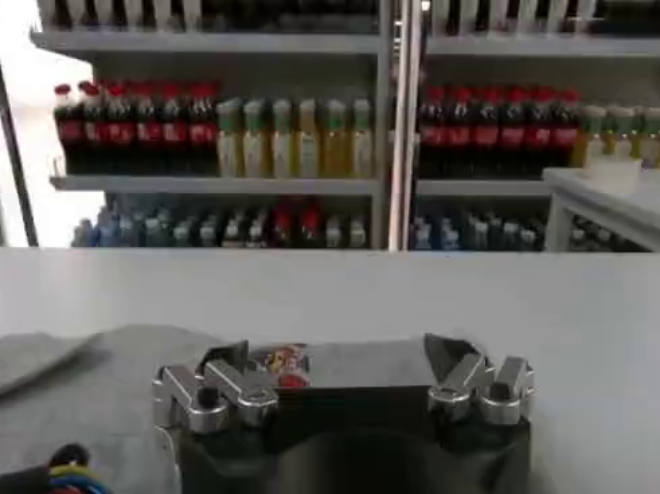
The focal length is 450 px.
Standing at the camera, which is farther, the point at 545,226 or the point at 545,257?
the point at 545,226

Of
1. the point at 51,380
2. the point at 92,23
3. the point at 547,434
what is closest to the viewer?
the point at 547,434

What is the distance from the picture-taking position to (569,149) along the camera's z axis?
119.9 centimetres

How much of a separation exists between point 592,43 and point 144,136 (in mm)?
1173

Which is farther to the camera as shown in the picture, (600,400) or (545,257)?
(545,257)

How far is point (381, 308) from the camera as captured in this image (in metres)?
0.358

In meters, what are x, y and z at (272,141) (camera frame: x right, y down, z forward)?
(-0.156, -0.283, 1.203)

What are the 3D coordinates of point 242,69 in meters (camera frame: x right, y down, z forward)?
(-0.282, -0.574, 1.443)

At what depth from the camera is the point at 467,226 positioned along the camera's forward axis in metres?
1.291

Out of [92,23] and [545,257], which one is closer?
[545,257]

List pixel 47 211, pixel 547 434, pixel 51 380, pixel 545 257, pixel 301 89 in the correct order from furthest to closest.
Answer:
pixel 47 211 → pixel 301 89 → pixel 545 257 → pixel 51 380 → pixel 547 434

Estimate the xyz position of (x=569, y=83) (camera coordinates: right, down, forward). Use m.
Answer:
(0.781, -0.532, 1.455)

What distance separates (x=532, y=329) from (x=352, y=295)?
142 millimetres

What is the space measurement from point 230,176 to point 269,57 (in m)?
0.464

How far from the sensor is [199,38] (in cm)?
111.6

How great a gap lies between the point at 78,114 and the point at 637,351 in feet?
4.336

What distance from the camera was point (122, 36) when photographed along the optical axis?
1.123 meters

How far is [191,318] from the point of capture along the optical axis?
33.7cm

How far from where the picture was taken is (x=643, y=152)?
1.184m

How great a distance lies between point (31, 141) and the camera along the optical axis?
5.942 ft

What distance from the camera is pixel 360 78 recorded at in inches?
57.91

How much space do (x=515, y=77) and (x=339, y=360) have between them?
1.437 m

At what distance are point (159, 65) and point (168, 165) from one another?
413 mm
